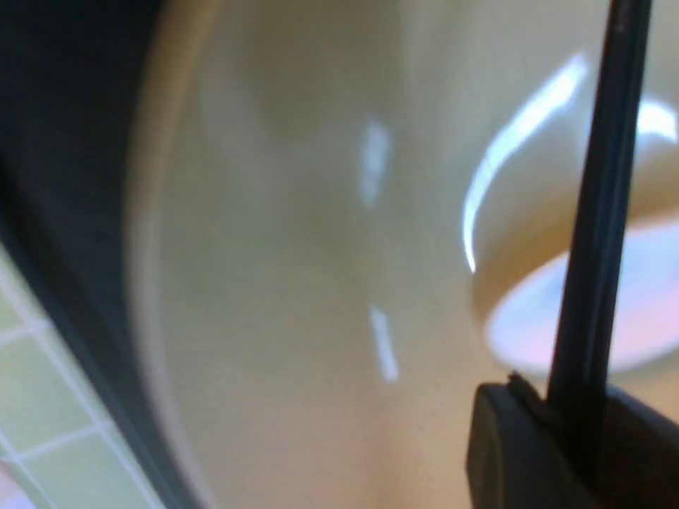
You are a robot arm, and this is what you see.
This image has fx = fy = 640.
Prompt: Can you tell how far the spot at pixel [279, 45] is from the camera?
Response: Estimated at 17.3cm.

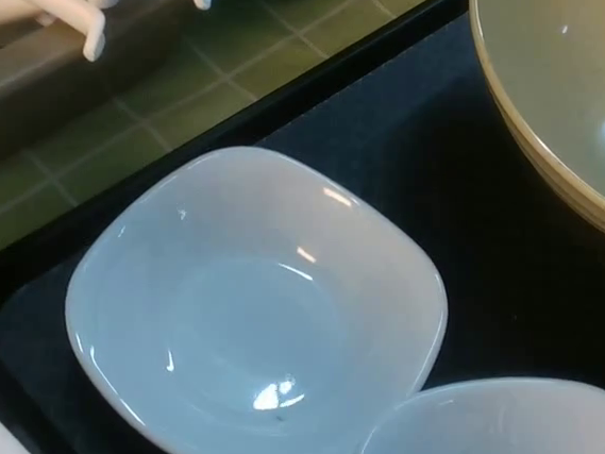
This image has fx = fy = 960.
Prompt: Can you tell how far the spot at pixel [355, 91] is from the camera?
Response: Estimated at 44.9cm.

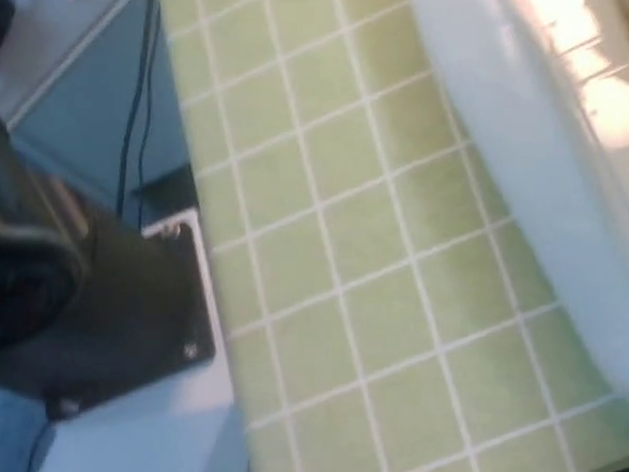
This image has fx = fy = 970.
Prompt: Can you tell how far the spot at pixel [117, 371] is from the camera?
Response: Estimated at 49.1cm.

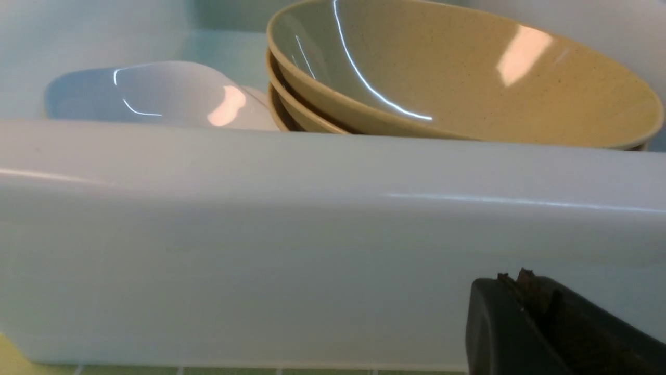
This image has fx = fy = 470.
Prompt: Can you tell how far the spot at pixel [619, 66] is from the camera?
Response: Estimated at 29.2cm.

